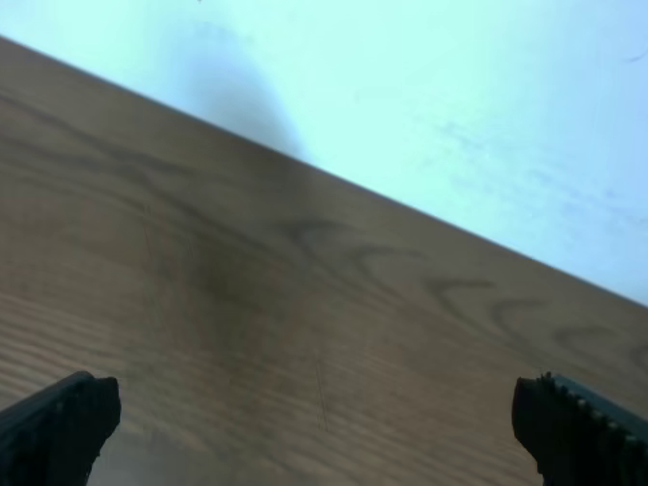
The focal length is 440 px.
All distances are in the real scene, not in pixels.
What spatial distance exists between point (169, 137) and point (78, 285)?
0.666ft

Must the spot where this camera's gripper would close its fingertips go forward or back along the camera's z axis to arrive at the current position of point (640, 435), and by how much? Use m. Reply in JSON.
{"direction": "back", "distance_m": 0.027}

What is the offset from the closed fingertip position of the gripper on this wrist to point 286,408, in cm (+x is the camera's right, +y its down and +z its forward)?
(-3.5, 13.2, 34.3)

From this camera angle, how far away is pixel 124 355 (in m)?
0.408

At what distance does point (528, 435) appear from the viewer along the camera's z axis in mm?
94

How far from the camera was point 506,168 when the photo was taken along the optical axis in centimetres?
50.0

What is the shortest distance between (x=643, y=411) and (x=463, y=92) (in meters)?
0.505

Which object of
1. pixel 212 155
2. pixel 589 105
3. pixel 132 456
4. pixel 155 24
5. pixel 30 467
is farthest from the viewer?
pixel 212 155

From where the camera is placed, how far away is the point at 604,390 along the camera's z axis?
0.584 meters

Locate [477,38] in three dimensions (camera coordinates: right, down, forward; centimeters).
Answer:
(13.2, -17.7, 38.0)

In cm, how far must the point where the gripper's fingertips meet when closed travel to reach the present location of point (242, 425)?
36.0

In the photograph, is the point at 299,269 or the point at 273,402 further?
the point at 299,269

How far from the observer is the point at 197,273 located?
46.5cm

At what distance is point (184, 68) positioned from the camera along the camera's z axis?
0.483 metres

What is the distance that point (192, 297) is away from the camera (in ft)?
1.483

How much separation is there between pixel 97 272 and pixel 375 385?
312 millimetres

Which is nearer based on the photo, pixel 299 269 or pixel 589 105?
pixel 589 105

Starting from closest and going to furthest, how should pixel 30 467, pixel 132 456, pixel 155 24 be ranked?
pixel 30 467 → pixel 132 456 → pixel 155 24

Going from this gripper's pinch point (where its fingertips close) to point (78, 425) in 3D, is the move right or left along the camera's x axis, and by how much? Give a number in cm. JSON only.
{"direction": "left", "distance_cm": 4.5}

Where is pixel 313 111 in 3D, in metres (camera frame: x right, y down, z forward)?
(-0.012, -0.148, 0.494)

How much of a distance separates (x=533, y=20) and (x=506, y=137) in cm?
12.9

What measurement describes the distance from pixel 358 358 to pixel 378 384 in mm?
35

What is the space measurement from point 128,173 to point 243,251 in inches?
6.08

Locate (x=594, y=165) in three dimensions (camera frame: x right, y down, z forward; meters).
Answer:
(0.289, -0.083, 0.468)

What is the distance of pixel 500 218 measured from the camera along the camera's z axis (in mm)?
579

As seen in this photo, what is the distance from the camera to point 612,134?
431mm
